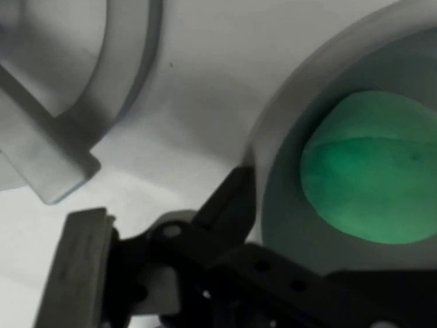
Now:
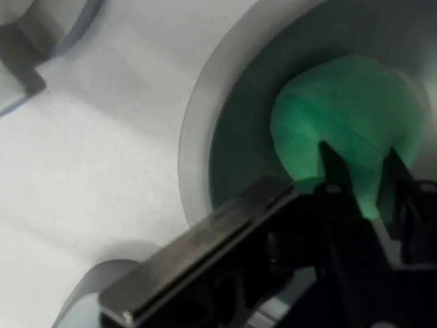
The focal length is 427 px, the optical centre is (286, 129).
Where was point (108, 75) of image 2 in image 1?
[152, 148]
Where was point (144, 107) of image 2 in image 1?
[188, 173]
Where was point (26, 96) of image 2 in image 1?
[85, 178]
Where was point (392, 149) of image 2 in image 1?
moved
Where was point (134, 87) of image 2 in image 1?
[178, 155]
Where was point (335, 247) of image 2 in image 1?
on the gripper
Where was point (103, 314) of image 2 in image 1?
on the gripper
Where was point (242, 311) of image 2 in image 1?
on the gripper
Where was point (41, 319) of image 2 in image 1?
out of view
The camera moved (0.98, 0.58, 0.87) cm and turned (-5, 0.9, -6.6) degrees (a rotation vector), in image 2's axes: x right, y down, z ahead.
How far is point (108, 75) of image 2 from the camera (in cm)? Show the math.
Match in image 1: (152, 148)
Lens distortion: small
Without the rotation = (152, 148) rotated by (5, -0.9, 6.6) degrees = (145, 95)
Parallax in x = 145 - 108 = 37 px
Pixels from centre = 145 - 286 = -141 px
Depth = (focal length * move right - pixels from centre * move ahead) / parallax = (427 * 0.98 - (-141) * 0.87) / 37 = (418.46 - (-122.67)) / 37 = 541.13 / 37 = 14.6 cm
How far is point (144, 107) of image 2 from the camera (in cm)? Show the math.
Match in image 1: (188, 173)
Lens distortion: small
Without the rotation = (188, 173) rotated by (5, -0.9, 6.6) degrees = (179, 124)
Parallax in x = 179 - 144 = 35 px
Pixels from centre = 179 - 286 = -107 px
Depth = (focal length * move right - pixels from centre * move ahead) / parallax = (427 * 0.98 - (-107) * 0.87) / 35 = (418.46 - (-93.09)) / 35 = 511.55 / 35 = 14.6 cm
